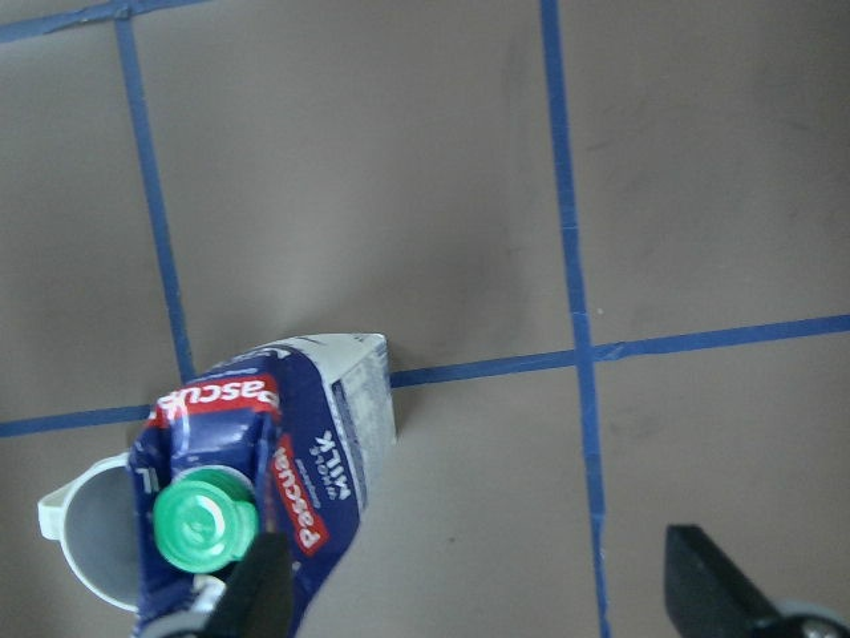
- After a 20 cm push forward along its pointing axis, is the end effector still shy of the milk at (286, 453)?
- no
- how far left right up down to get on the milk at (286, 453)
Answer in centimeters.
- left: 6.5 cm / up: 0.3 cm
